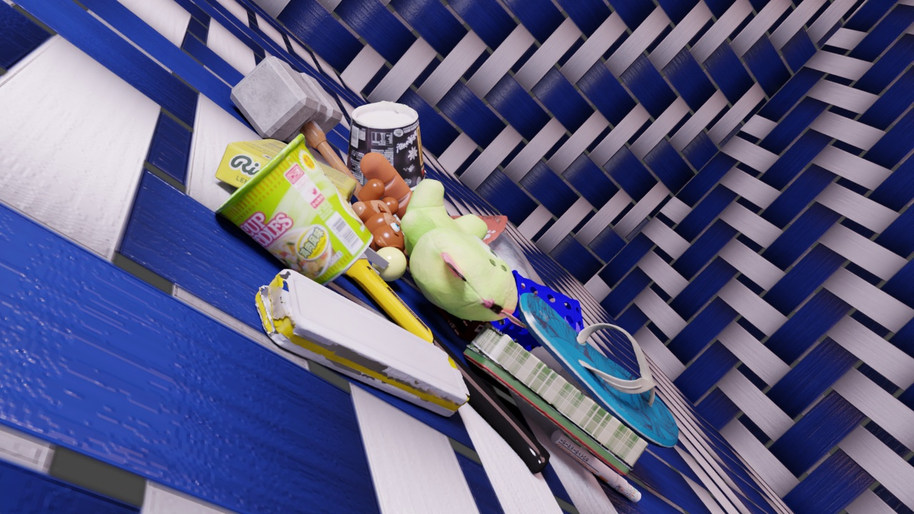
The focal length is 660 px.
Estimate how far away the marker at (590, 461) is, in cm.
77.5
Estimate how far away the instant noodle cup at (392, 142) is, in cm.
104.5
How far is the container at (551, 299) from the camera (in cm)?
91.3
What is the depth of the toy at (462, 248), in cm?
77.5
